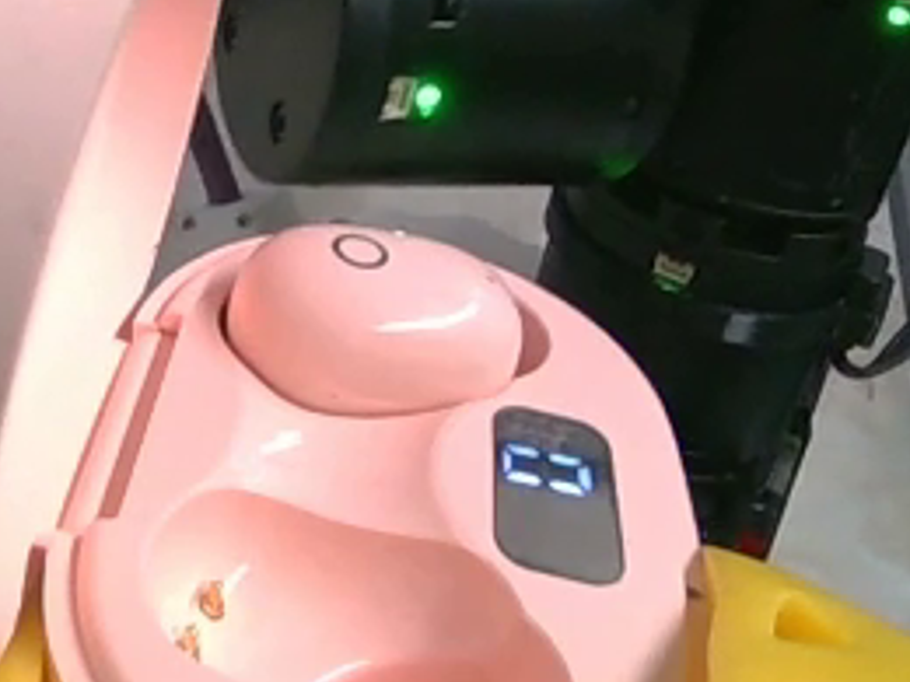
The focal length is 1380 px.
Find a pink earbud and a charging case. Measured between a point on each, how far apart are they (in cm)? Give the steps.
Pink earbud: at (358, 323), depth ≈ 9.4 cm
Charging case: at (334, 501), depth ≈ 8.5 cm
Offset in the image plane ≈ 1.0 cm
Depth offset = 9.4 - 8.5 = 0.9 cm
Distance = √(offset in the image plane² + depth offset²) = √(1.0² + 0.9²) = 1.3 cm
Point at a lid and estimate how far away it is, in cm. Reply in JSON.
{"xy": [29, 159], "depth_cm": 5.8}
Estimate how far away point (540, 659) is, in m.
0.077
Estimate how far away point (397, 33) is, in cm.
19.0
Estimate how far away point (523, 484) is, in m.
0.088
